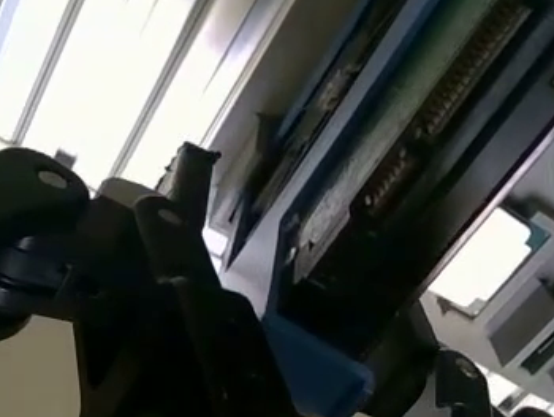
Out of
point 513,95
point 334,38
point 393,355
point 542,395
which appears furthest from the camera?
point 542,395

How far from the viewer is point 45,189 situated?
10.1cm

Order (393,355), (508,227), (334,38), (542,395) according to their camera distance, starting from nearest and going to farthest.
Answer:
(393,355), (334,38), (508,227), (542,395)

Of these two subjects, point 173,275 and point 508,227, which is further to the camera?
point 508,227

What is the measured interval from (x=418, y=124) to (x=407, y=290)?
26mm

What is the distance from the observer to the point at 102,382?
97mm

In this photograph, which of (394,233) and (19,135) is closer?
(394,233)

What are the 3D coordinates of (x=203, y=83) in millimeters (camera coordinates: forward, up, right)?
(239, 46, -28)

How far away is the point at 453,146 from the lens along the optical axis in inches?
3.48

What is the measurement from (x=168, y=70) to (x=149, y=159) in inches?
1.46

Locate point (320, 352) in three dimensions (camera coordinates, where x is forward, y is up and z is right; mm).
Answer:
(100, -23, 7)

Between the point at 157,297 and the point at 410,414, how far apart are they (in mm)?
51

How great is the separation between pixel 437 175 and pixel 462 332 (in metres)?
0.199

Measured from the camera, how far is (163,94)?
242 millimetres

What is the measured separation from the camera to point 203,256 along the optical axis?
0.109m

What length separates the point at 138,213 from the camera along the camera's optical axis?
112mm

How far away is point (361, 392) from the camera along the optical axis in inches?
4.05

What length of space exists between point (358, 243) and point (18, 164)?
0.057 meters

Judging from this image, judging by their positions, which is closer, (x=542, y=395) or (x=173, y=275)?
(x=173, y=275)

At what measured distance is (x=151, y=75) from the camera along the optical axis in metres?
0.239

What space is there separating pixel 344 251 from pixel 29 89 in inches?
7.37

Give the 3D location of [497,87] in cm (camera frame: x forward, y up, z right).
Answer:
(8.4, 1.6, 2.9)

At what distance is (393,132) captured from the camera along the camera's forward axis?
96 mm
